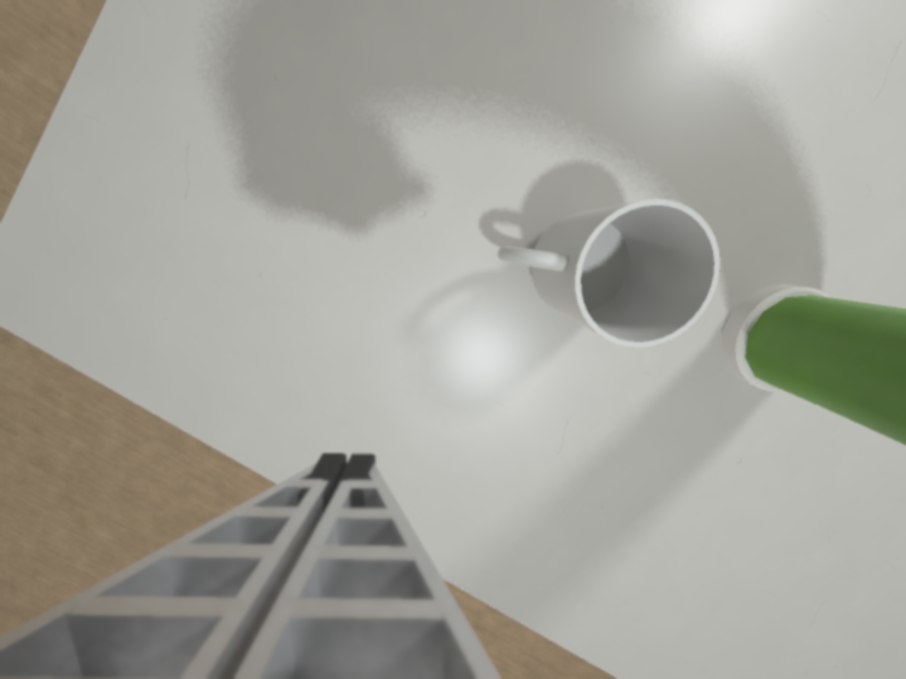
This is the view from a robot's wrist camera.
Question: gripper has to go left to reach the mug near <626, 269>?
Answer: No.

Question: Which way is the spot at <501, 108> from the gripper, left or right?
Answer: Right.

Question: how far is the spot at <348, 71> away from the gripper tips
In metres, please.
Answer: 0.285 metres.

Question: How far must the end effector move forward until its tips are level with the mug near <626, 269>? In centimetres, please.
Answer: 22.0 centimetres.

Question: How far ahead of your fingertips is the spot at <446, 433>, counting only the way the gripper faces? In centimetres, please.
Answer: 22.0 centimetres.

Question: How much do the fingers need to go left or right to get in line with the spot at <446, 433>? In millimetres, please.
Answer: 25 millimetres to the right.

